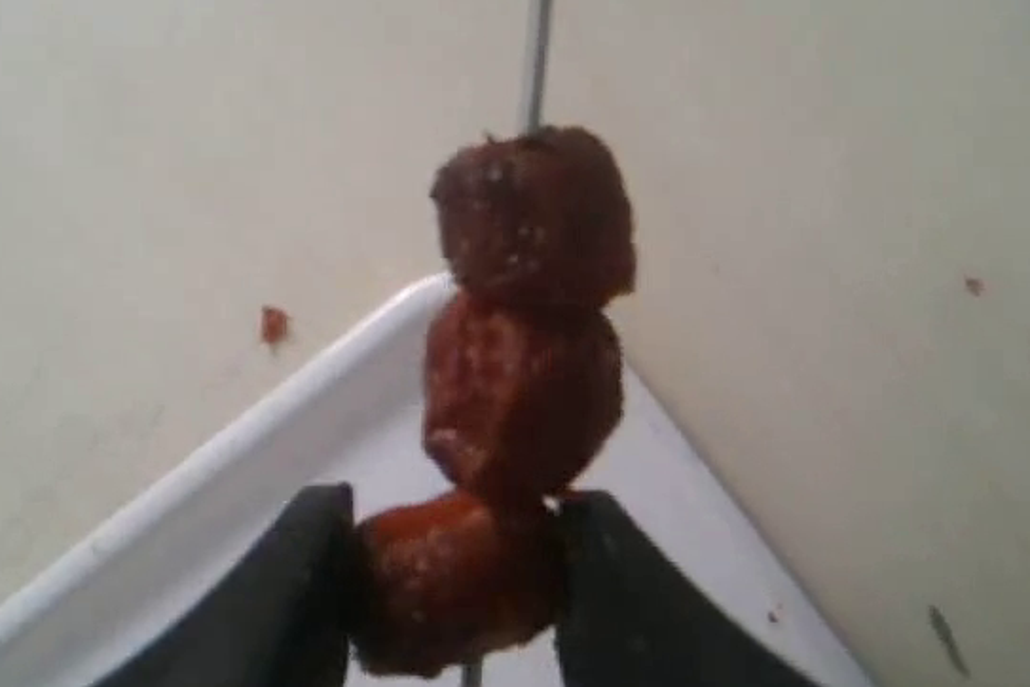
- Can I get the width of the small wrinkled reddish-brown date located at column 459, row 575?
- 2.4cm
